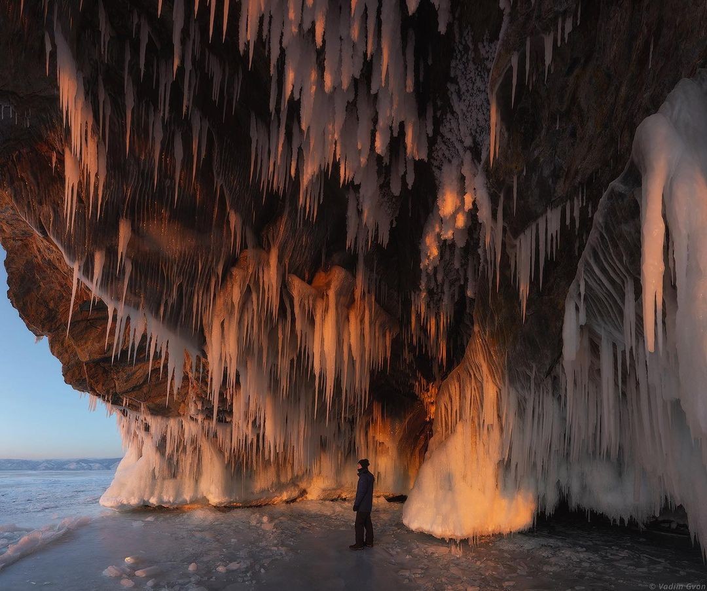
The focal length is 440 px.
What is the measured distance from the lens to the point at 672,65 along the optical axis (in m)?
3.07

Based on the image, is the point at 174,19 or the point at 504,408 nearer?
the point at 174,19

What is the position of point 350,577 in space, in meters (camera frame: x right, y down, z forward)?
(-0.03, 3.26, 5.12)

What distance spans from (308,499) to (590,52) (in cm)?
1161

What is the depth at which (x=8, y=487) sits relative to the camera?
66.6 ft

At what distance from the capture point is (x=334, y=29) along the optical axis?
4.09m

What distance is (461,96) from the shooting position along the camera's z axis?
4746 mm

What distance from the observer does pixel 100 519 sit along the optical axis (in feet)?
30.1

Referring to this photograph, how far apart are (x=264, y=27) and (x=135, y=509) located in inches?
423

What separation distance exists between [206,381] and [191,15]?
6.55 m

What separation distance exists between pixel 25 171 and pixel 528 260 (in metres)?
5.79

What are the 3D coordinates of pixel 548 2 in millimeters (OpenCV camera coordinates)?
(1500, -2252, 3404)

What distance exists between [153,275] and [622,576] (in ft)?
24.0

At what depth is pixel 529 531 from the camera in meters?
8.32

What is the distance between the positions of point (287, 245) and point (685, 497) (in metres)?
5.56

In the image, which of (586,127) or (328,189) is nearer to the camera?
(586,127)

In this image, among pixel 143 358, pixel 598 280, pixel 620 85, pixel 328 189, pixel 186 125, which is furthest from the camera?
pixel 143 358

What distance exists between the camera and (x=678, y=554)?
673 centimetres

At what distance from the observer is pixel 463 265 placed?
699 cm

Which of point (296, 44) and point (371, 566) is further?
point (371, 566)

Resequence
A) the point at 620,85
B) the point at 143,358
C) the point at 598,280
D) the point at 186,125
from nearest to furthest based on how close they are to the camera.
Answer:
the point at 620,85
the point at 598,280
the point at 186,125
the point at 143,358

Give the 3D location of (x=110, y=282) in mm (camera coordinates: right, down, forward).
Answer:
(-3501, -188, 6383)

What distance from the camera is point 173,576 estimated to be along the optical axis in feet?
16.5
